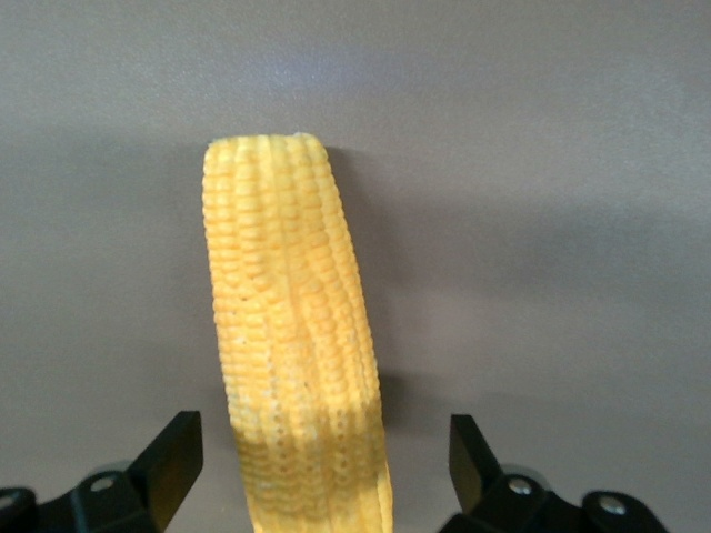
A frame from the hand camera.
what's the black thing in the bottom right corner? It's one of the gripper's fingers.
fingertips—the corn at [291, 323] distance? 2.6 inches.
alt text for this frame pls Husked corn on a grey surface between two black gripper fingers.
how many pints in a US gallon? There are 8 US pints in a US gallon.
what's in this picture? A yellow ear of corn with no husk lies on a plain grey surface, with two black gripper fingers at the bottom corners.
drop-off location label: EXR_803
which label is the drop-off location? EXR_803
